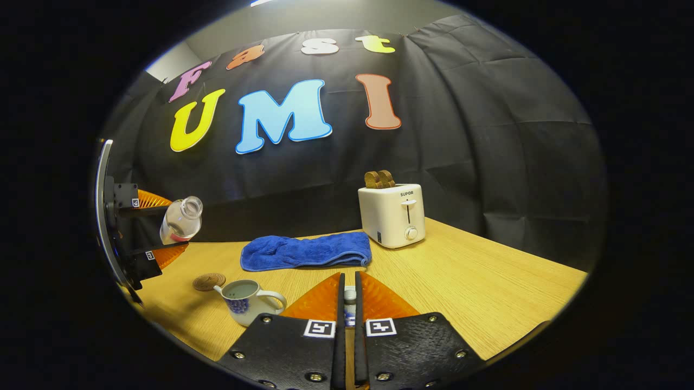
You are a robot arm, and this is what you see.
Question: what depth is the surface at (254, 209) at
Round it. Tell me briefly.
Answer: It's about 0.59 meters away.

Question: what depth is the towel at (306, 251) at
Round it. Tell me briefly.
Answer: Roughly 0.41 meters from the viewpoint.

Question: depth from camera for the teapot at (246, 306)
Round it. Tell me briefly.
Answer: About 0.15 meters.

